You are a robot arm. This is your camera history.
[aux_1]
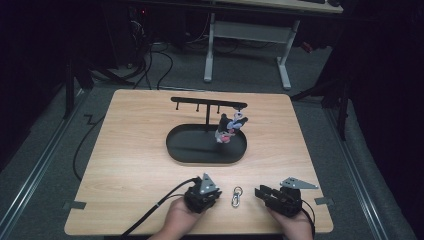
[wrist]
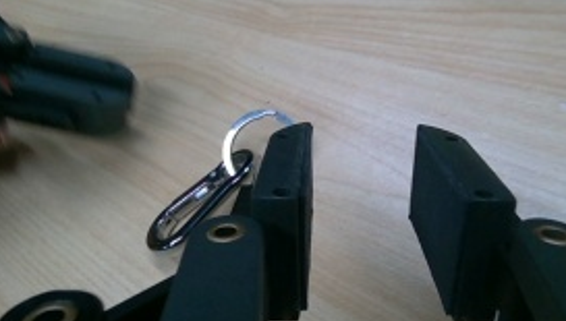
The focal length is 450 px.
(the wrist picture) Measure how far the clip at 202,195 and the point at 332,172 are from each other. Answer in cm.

5.0 centimetres.

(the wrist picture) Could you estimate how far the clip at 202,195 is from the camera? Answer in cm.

17.2 centimetres.

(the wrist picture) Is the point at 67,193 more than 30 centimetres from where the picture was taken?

No.

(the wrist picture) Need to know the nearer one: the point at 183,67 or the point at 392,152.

The point at 392,152.

